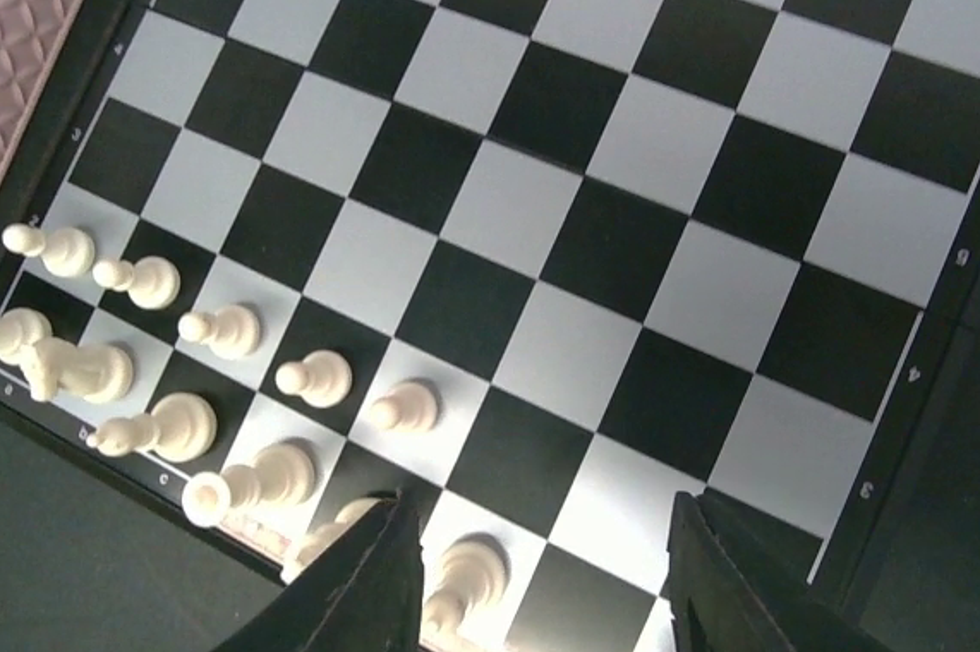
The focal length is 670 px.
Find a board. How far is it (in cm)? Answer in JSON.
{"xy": [618, 165], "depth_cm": 18.8}
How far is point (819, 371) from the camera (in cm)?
17.3
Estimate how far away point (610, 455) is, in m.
0.178
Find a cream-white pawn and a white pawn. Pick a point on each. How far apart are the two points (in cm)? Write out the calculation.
Cream-white pawn: pixel (151, 280), depth ≈ 19.8 cm
White pawn: pixel (229, 332), depth ≈ 19.0 cm
Difference across the image ≈ 3.1 cm
Depth difference = 19.8 - 19.0 = 0.8 cm
Distance = sqrt(difference across the image^2 + depth difference^2) = sqrt(3.1^2 + 0.8^2) = 3.2 cm
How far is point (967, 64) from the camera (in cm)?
17.6
